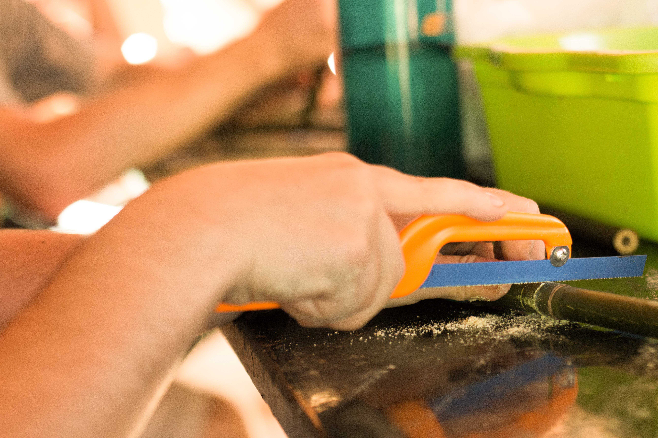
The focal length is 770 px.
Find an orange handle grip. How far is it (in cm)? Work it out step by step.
Location: (453, 230)
Edge pixels: (216, 309), (558, 220)
Apparent span = √((558 − 216)² + (309 − 220)²) = 353 px
Physical span ≈ 16.0 cm
Distance from the camera = focal length × physical span ÷ apparent span = 770 × 16.0 ÷ 353 = 34.9 cm
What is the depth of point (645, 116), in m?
0.41
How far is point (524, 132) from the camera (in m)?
0.53
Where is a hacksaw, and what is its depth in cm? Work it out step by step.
Location: (499, 271)
Edge pixels: (220, 307), (644, 258)
Apparent span = √((644 − 220)² + (307 − 258)²) = 427 px
Physical span ≈ 20.1 cm
Distance from the camera = focal length × physical span ÷ apparent span = 770 × 20.1 ÷ 427 = 36.2 cm
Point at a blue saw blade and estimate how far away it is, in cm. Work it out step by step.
Location: (533, 271)
Edge pixels: (428, 277), (643, 265)
Apparent span = √((643 − 428)² + (277 − 265)²) = 215 px
Physical span ≈ 10.4 cm
Distance from the camera = focal length × physical span ÷ apparent span = 770 × 10.4 ÷ 215 = 37.2 cm
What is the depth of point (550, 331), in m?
0.36
